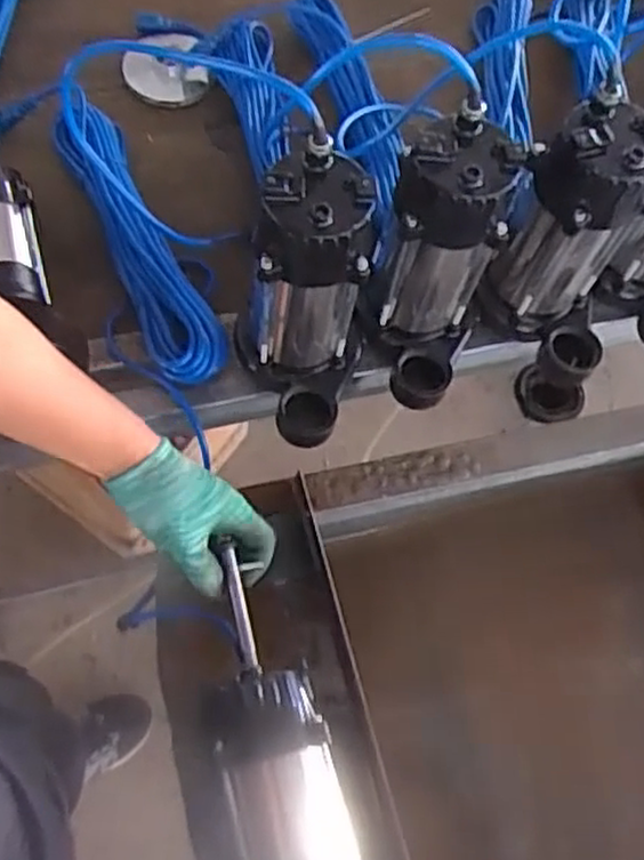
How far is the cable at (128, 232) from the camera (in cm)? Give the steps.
Edge pixels: (67, 97), (209, 380)
Physical size ~ 32.6 cm
Size in pixels = sqrt((209 - 67)**2 + (380 - 97)**2) = 317 px
Focal length ~ 810 px
Distance = focal length * physical size / size in pixels = 810 * 32.6 / 317 = 83.3 cm
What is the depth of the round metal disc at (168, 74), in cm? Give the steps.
Edge pixels: (121, 71), (208, 71)
Physical size ~ 10.4 cm
Size in pixels = 208 - 121 = 87 px
Distance = focal length * physical size / size in pixels = 810 * 10.4 / 87 = 96.8 cm
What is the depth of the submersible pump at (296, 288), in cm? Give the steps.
Edge pixels: (334, 149), (280, 434)
Physical size ~ 24.9 cm
Size in pixels = sqrt((334 - 280)**2 + (434 - 149)**2) = 290 px
Distance = focal length * physical size / size in pixels = 810 * 24.9 / 290 = 69.5 cm
